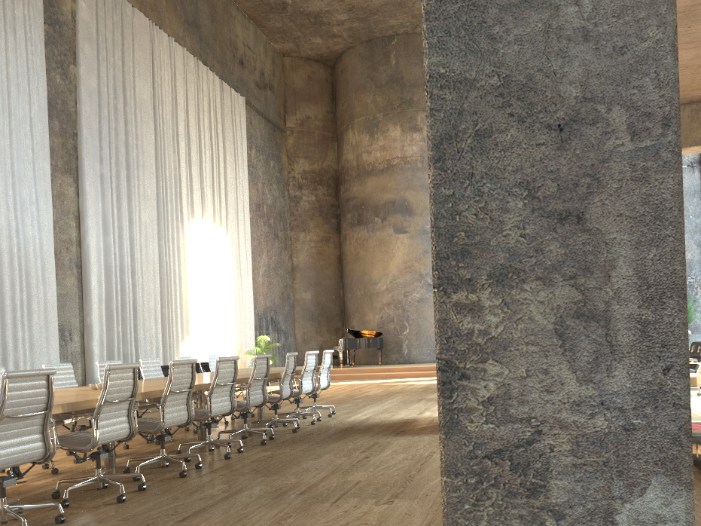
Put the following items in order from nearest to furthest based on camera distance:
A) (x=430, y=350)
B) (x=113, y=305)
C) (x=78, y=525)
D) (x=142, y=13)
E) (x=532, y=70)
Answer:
1. (x=532, y=70)
2. (x=78, y=525)
3. (x=113, y=305)
4. (x=142, y=13)
5. (x=430, y=350)

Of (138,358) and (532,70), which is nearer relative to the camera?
(532,70)

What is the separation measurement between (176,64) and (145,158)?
123 inches

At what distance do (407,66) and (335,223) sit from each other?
19.6 ft

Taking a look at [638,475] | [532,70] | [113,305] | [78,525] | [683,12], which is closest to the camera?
[638,475]

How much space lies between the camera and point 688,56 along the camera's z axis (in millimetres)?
7016

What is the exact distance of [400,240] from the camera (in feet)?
75.4

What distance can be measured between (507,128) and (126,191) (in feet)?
46.3

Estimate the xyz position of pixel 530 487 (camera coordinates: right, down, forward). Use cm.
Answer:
(34, 42, 119)

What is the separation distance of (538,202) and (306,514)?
342 centimetres

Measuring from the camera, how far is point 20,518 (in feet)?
12.5

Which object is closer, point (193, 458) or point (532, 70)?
point (532, 70)

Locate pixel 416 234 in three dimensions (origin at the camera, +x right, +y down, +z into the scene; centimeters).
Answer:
(224, -94, 2293)

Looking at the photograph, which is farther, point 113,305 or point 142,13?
point 142,13

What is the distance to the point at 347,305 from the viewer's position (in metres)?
24.4

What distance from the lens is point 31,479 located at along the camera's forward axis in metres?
5.76

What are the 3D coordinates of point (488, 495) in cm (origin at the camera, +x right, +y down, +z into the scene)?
(26, 44, 121)

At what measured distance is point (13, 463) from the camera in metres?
3.98

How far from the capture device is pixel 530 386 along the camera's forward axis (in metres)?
1.21

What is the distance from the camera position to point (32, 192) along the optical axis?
11.6 metres

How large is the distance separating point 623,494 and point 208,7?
798 inches

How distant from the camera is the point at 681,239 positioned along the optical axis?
3.86 ft

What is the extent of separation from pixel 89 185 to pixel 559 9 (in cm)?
1305
